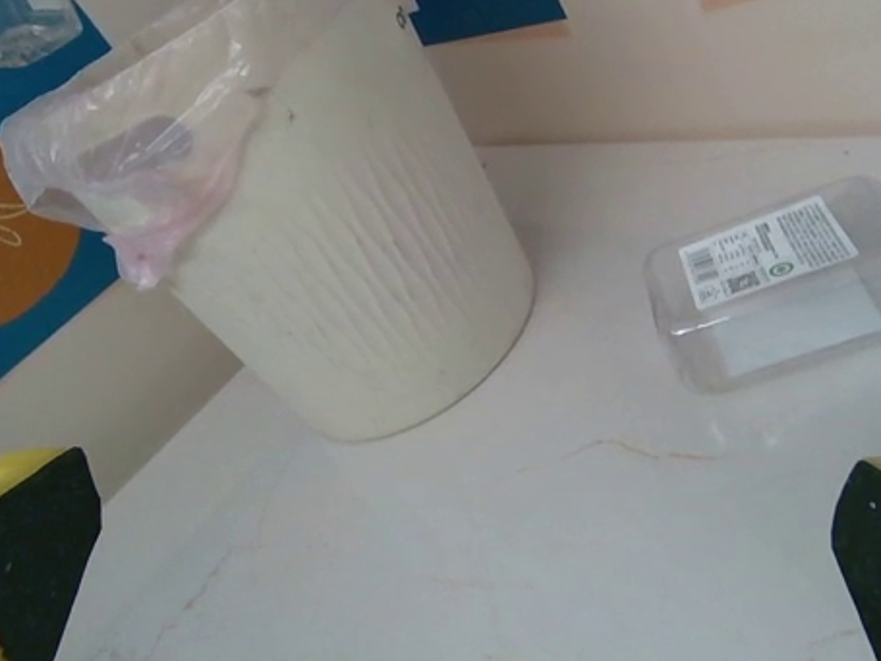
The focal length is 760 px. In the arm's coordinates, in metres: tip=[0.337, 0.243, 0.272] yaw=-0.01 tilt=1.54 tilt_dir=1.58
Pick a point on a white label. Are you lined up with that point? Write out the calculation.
White label: pixel (795, 242)
Spot straight below the gripper: below the picture
Offset right in the picture ≈ 0.096 m
Offset up in the picture ≈ 0.289 m
Picture right, in the arm's axes = (cos(yaw), sin(yaw)) = (cos(-0.01), sin(-0.01)) = (1.000, -0.010)
Picture up, in the arm's axes = (-sin(yaw), cos(yaw)) = (0.010, 1.000)
Move = offset right * picture right + offset up * picture up = 0.096 * (1.000, -0.010) + 0.289 * (0.010, 1.000) = (0.099, 0.288) m
New position = tip + move = (0.337, 0.243) + (0.099, 0.288) = (0.436, 0.531) m
Length of the move = sqrt(0.099^2 + 0.288^2) = 0.305 m
Lined up (within 0.02 m)? 0.305 >= 0.02, so no
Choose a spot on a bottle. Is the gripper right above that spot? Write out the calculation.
Bottle: pixel (833, 271)
Spot straight below the gripper: below the picture
Offset right in the picture ≈ 0.102 m
Offset up in the picture ≈ 0.255 m
Picture right, in the arm's axes = (cos(yaw), sin(yaw)) = (cos(-0.01), sin(-0.01)) = (1.000, -0.010)
Picture up, in the arm's axes = (-sin(yaw), cos(yaw)) = (0.010, 1.000)
Move = offset right * picture right + offset up * picture up = 0.102 * (1.000, -0.010) + 0.255 * (0.010, 1.000) = (0.105, 0.254) m
New position = tip + move = (0.337, 0.243) + (0.105, 0.254) = (0.442, 0.497) m
Length of the move = sqrt(0.105^2 + 0.254^2) = 0.275 m
Lined up (within 0.02 m)? 0.275 >= 0.02, so no
